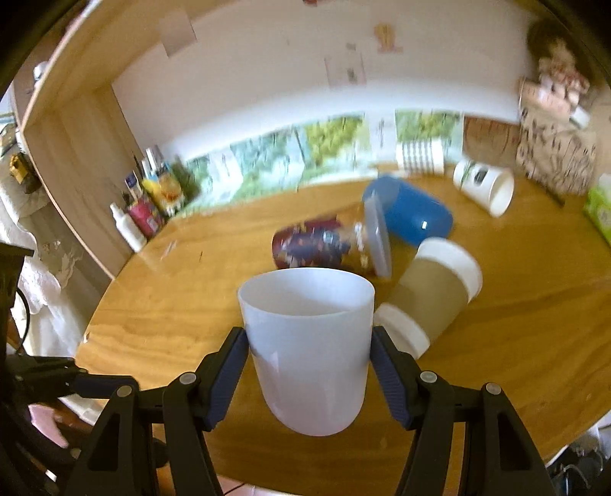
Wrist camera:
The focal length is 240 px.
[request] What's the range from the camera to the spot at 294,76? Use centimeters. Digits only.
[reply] 34.0
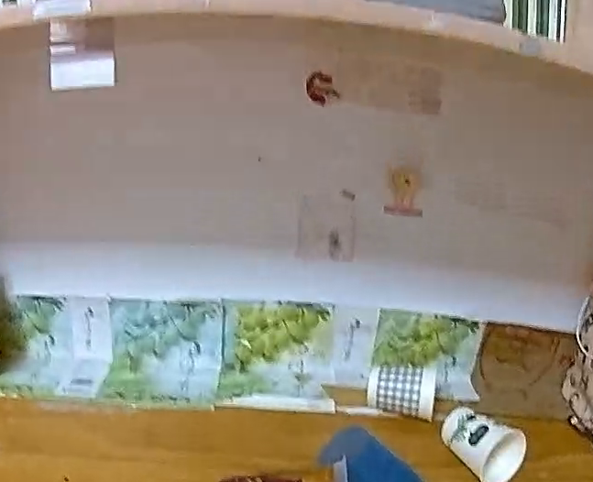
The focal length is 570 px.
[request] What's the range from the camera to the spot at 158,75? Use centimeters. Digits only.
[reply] 65.2
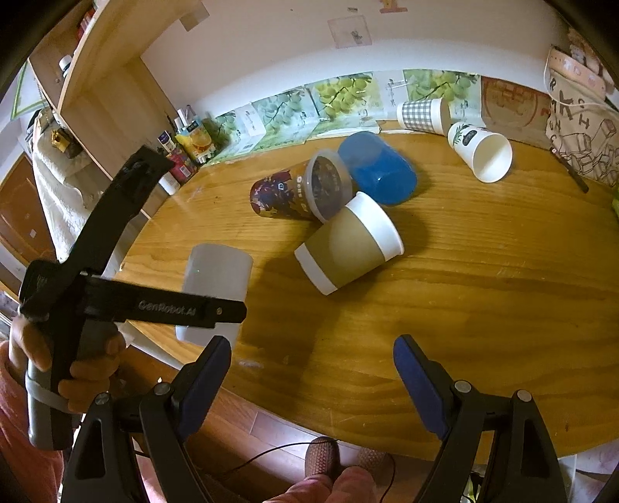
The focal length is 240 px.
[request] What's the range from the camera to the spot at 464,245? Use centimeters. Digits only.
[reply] 21.1
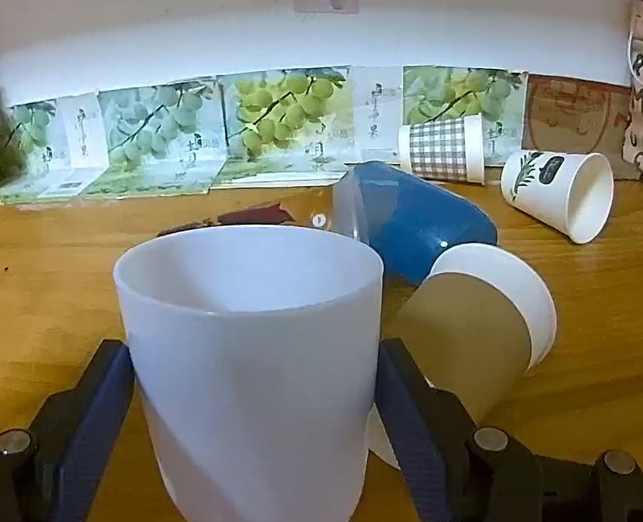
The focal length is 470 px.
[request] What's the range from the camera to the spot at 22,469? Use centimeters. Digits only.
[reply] 6.3
